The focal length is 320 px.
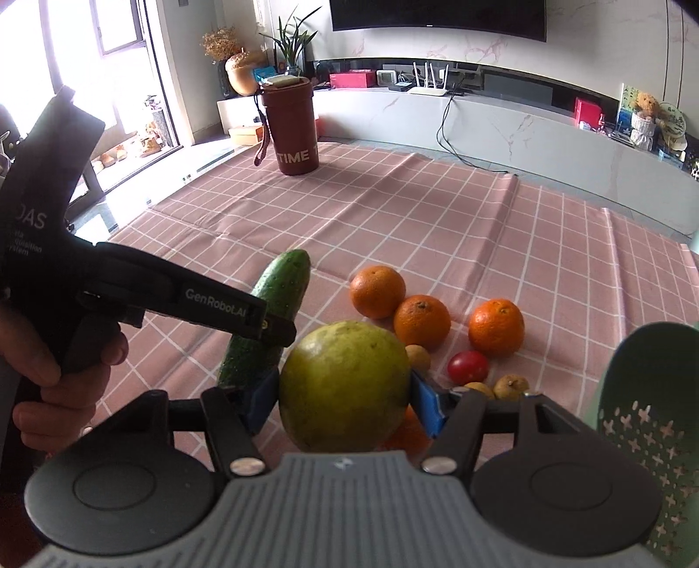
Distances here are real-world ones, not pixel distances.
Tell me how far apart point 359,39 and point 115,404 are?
2.111 metres

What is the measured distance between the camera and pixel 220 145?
211.0 centimetres

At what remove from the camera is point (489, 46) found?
1203mm

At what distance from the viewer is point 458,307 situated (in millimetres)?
270

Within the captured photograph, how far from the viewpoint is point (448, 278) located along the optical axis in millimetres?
299

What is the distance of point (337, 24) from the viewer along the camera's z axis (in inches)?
56.09

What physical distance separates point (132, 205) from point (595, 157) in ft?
8.118

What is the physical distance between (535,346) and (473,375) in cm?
7.4

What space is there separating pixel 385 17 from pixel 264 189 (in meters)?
1.582

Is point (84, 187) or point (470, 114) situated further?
point (84, 187)

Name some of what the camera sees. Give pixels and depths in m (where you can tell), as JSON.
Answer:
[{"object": "large yellow-green fruit", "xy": [344, 386], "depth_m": 0.108}, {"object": "green perforated strainer", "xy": [646, 414]}, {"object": "red tomato", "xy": [467, 367], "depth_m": 0.209}, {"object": "dark red cup", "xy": [293, 127], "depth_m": 0.452}, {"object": "tabletop", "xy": [393, 209], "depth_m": 0.400}]

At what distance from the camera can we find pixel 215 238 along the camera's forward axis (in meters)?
0.392

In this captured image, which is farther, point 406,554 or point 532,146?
point 532,146

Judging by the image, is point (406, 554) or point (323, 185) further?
point (323, 185)

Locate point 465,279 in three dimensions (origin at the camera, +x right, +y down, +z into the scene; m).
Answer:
(0.115, -0.014, 0.296)

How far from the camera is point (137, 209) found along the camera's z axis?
5.013 feet

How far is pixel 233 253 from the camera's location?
361 millimetres

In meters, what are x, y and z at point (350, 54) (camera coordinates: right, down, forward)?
(0.036, -1.492, 1.640)
